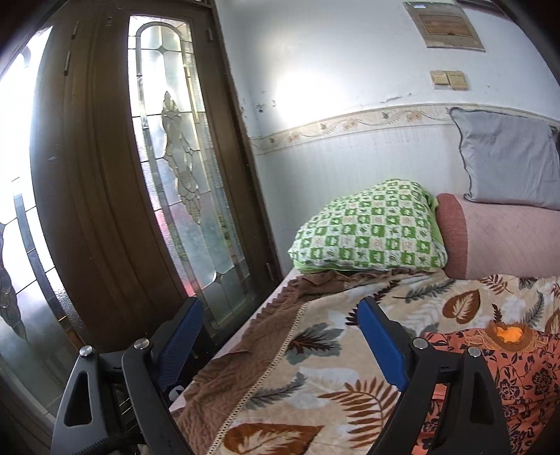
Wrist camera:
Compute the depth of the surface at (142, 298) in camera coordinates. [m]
0.619 metres
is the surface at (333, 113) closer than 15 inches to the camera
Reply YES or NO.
NO
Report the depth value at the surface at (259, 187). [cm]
110.8 centimetres
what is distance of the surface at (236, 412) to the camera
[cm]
30.3 centimetres
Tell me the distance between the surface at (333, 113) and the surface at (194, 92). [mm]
652 millimetres
